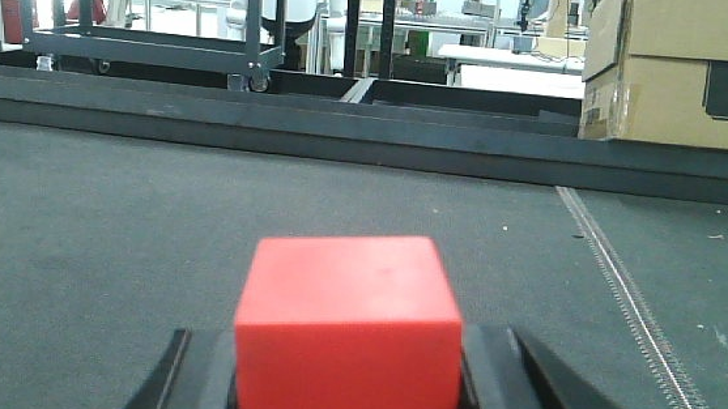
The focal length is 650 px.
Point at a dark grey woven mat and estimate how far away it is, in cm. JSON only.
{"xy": [80, 230], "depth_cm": 70.9}
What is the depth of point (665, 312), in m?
0.617
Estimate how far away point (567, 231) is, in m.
0.797
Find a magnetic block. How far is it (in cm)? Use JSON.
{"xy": [349, 387], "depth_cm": 9.4}
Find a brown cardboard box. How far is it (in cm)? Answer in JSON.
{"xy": [668, 49], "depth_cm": 88.8}
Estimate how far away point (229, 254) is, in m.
0.679
